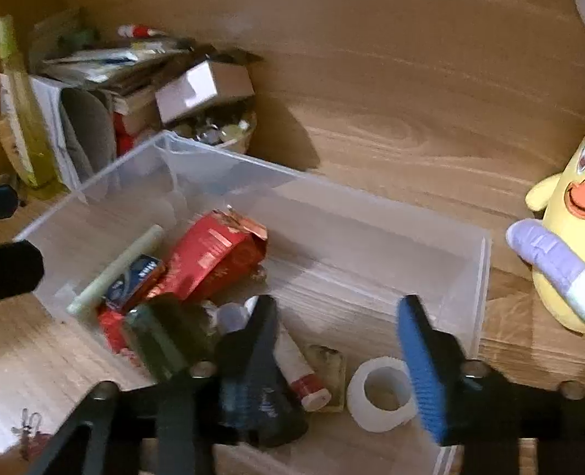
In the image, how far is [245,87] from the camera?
0.321 m

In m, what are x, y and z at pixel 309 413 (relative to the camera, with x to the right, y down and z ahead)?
(0.007, 0.101, 0.176)

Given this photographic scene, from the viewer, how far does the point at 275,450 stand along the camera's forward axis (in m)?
0.160

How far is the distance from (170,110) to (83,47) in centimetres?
22.4

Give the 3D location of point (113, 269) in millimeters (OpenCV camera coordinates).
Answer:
(-136, 25, 232)

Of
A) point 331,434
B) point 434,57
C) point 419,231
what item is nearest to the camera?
point 331,434

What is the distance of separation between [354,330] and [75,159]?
0.293 metres

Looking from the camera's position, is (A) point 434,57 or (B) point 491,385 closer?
(B) point 491,385

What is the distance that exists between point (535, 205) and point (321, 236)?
0.204 m

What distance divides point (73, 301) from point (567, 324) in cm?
35.6

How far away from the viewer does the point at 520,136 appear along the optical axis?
0.810ft

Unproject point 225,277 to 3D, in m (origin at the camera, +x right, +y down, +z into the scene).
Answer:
(-0.045, 0.027, 0.225)

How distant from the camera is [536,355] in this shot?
18.8cm

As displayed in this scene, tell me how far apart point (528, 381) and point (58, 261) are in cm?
33.2

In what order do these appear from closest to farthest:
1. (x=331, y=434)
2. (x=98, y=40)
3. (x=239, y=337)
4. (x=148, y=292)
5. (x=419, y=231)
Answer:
(x=239, y=337) < (x=331, y=434) < (x=419, y=231) < (x=148, y=292) < (x=98, y=40)

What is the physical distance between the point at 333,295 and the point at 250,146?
217 millimetres

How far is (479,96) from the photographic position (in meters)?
0.245

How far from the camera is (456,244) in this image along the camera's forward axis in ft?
0.621

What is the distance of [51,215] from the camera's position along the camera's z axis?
185 millimetres

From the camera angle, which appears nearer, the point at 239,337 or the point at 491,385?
the point at 491,385

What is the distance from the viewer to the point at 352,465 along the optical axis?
0.152 m

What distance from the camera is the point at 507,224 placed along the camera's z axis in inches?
11.49

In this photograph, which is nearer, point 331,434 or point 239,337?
point 239,337
